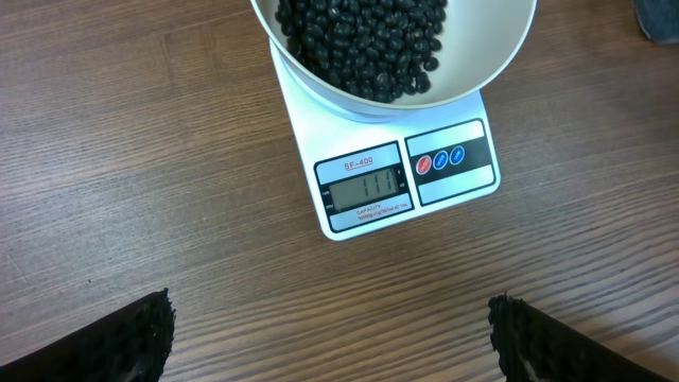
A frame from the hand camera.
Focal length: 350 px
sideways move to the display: 1 inch to the right
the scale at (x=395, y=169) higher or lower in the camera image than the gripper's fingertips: higher
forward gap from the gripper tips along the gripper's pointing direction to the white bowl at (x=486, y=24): 7 inches
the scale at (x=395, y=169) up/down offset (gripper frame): 1 inch down
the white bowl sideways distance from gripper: 4 inches to the right
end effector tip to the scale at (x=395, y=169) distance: 7 inches
